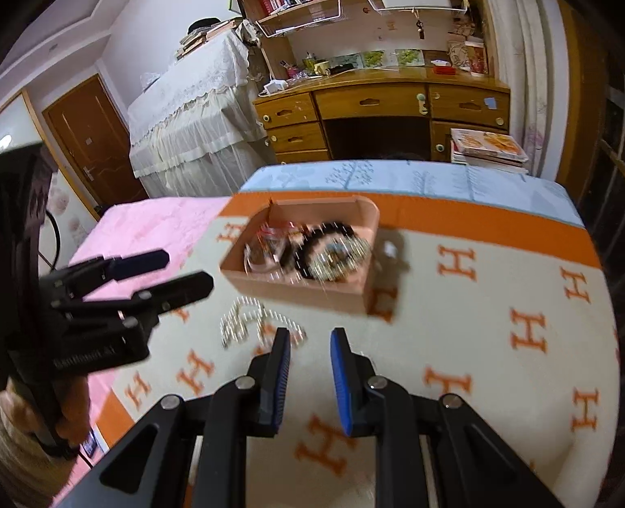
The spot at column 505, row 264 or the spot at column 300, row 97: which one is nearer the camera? spot at column 505, row 264
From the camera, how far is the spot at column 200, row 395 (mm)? 222
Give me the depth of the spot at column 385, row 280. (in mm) 260
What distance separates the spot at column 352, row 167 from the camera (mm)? 450
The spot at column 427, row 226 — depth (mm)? 295
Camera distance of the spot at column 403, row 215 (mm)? 322
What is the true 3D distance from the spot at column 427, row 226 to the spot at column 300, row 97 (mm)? 985
